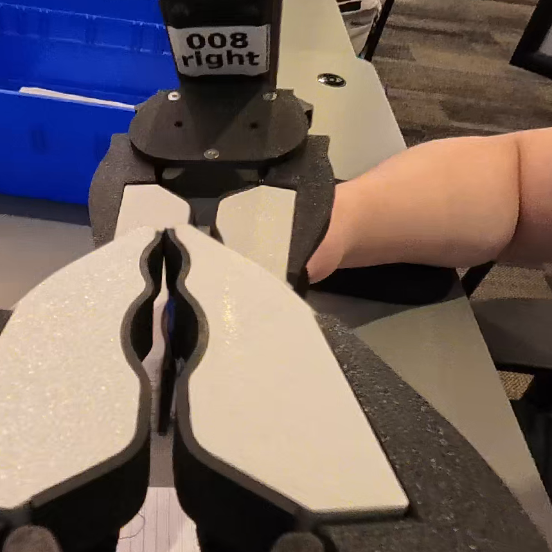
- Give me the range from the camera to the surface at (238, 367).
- 3.4 inches
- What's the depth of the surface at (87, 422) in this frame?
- 2.8 inches
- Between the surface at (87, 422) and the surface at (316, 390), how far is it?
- 1.4 inches
